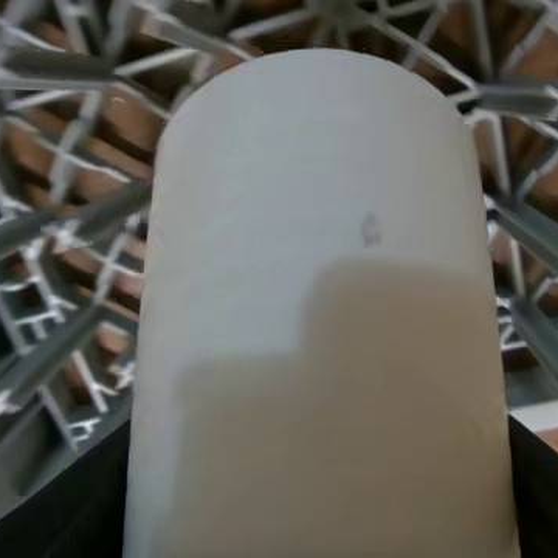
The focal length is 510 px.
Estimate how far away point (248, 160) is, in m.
0.08
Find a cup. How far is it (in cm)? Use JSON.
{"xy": [313, 233], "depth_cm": 7.4}
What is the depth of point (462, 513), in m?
0.07
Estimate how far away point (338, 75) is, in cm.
8.4
